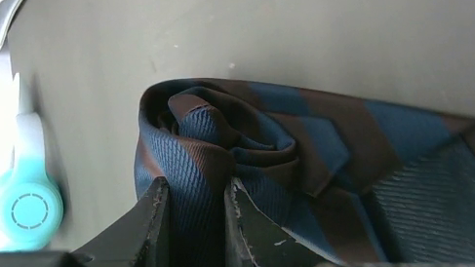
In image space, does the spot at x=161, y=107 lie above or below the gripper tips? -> Above.
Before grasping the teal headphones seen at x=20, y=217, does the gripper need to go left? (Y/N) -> Y.
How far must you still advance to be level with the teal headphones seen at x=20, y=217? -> Approx. 0.090m.
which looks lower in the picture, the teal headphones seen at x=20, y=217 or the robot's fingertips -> The teal headphones seen at x=20, y=217.
